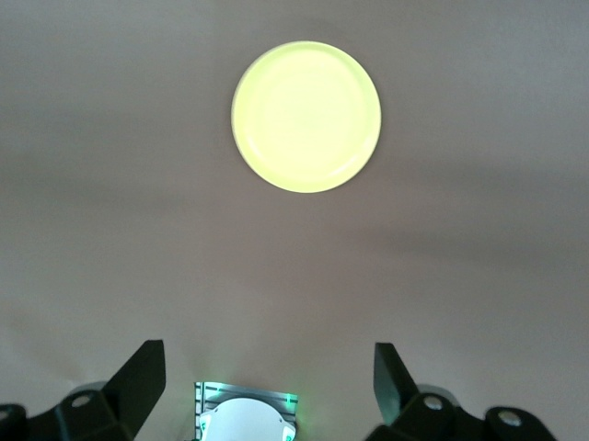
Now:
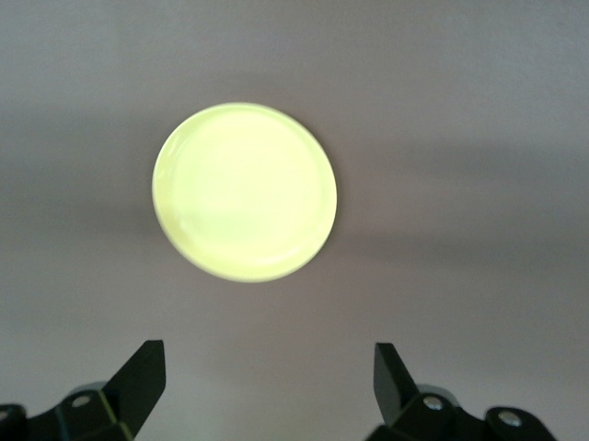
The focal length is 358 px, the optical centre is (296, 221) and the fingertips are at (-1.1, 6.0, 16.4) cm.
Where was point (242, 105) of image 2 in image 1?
[316, 43]
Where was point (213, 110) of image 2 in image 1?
[293, 45]
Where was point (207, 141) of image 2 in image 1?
[282, 71]
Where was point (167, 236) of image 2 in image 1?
[237, 145]
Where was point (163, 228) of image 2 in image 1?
[235, 138]
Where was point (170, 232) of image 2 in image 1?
[240, 142]
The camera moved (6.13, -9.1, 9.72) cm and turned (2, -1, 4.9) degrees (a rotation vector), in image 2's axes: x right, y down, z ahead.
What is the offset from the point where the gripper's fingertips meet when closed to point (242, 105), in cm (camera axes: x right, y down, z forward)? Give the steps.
In image 1: (316, 43)
Lens distortion: small
Corrected for the turn = (316, 43) rotated by (-2, 1, -4.9) degrees = (307, 57)
Parallax in x = 307 - 242 = 65 px
Pixels from centre = 307 - 296 = 11 px
Depth = (focal length · move right - pixels from centre · move ahead) / parallax = (358 · 6.13 - 11 · 9.72) / 65 = (2194.54 - 106.92) / 65 = 2087.62 / 65 = 32.1 cm
Right of the camera ≈ -4.9 cm
Down from the camera ≈ -10.5 cm
From the fingertips = (right, down, depth) - fingertips = (-4.9, -10.5, 32.1) - (-1.1, 6.0, 16.4) = (-3.8, -16.5, 15.7) cm
Between the fingers? no
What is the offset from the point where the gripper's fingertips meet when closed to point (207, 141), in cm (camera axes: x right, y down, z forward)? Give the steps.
In image 1: (282, 71)
Lens distortion: small
Corrected for the turn = (282, 71) rotated by (-2, 1, -4.9) degrees = (276, 87)
Parallax in x = 276 - 207 = 69 px
Pixels from centre = 276 - 296 = -20 px
Depth = (focal length · move right - pixels from centre · move ahead) / parallax = (358 · 6.13 - (-20) · 9.72) / 69 = (2194.54 - (-194.4)) / 69 = 2388.94 / 69 = 34.6 cm
Right of the camera ≈ -8.7 cm
Down from the camera ≈ -7.8 cm
From the fingertips = (right, down, depth) - fingertips = (-8.7, -7.8, 34.6) - (-1.1, 6.0, 16.4) = (-7.6, -13.8, 18.2) cm
Between the fingers? no
